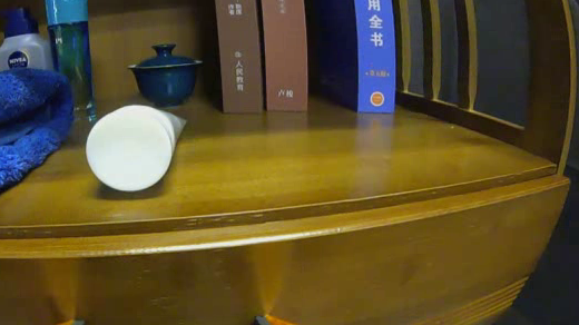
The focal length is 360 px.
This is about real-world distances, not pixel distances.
Between point [186, 256] and point [464, 89], the distance is 11.1 in.
Relative to the camera, point [434, 87] sits at a depth of 13.0 in.
The 3D distance between point [450, 105] and point [372, 186] comes to 7.8 in.
The camera depth at point [372, 186] is 6.4 in.
The straight-line distance between point [139, 207] and point [471, 154] is 8.0 in.
In camera coordinates, point [186, 256] has a depth of 4.5 in.
